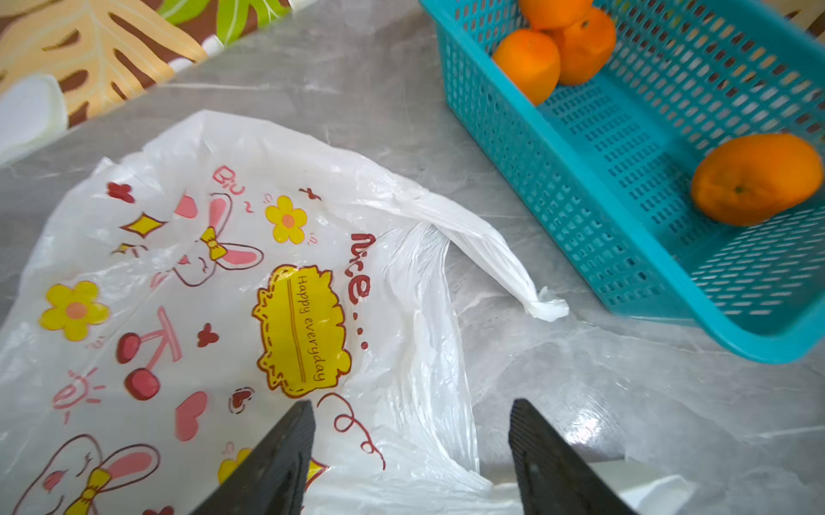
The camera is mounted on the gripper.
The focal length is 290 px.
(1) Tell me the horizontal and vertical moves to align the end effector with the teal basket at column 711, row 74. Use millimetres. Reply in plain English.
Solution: Relative to where the gripper currently aims, the teal basket lies 293mm to the right and 109mm up.
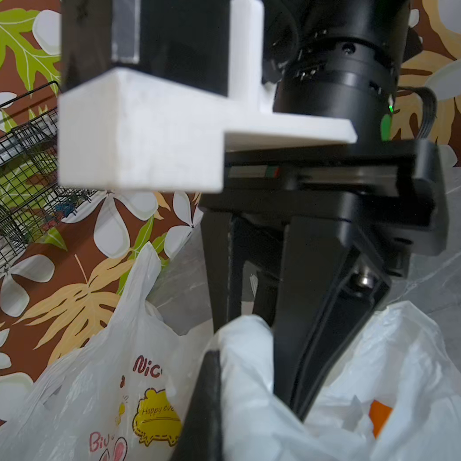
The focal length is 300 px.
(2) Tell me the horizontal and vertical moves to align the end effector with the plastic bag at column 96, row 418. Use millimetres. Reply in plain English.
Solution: Relative to where the gripper currently aims, the plastic bag at column 96, row 418 lies 151mm to the left and 296mm down.
